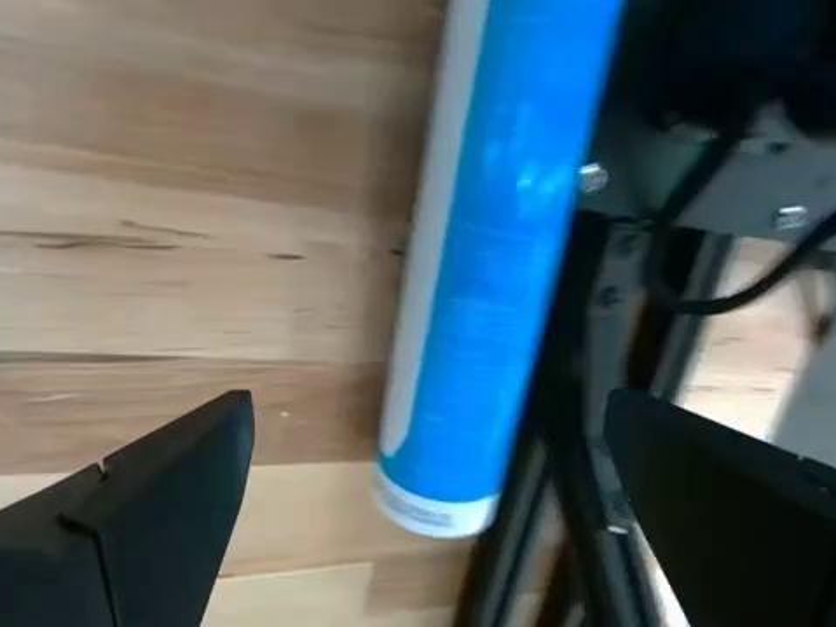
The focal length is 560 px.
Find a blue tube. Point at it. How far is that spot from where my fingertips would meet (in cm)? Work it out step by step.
Where the fingertips would meet: at (442, 411), depth ~ 10.9 cm
Blue tube: at (519, 100), depth ~ 15.2 cm
Ahead = object depth - fingertip depth = 15.2 - 10.9 = 4.3 cm
Right of the fingertips ~ 2.5 cm
Down from the fingertips ~ -7.7 cm
Straight-line distance = sqrt(ahead**2 + right**2 + down**2) = sqrt(4.3**2 + 2.5**2 + (-7.7)**2) = 9.2 cm
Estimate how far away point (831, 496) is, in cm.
6.3
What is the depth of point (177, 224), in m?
0.18
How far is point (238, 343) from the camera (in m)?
0.20
